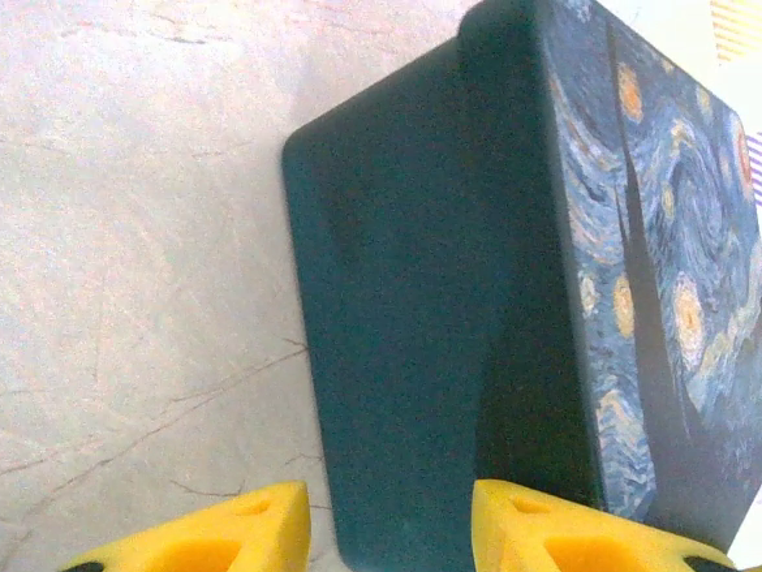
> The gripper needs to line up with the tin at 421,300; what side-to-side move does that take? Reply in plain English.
6 millimeters to the right or so.
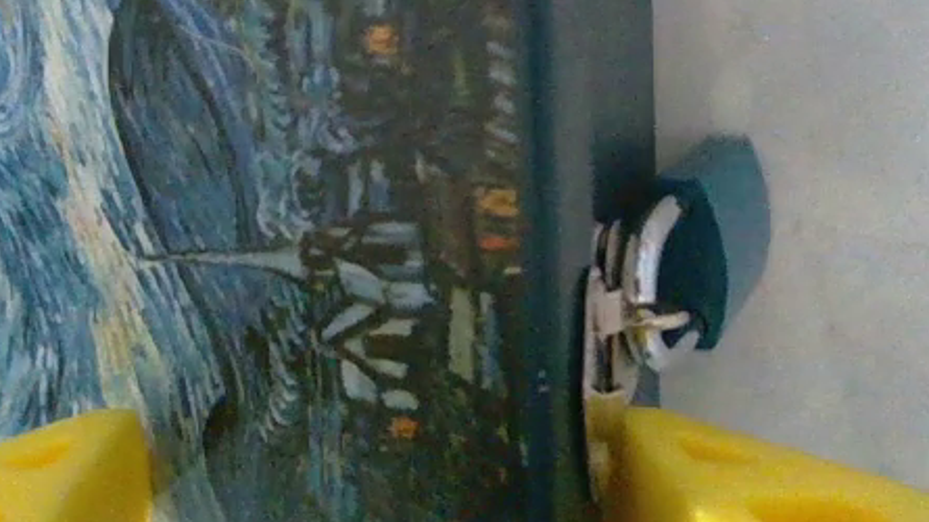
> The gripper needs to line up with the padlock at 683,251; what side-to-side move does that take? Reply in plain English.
37 millimeters to the right or so.
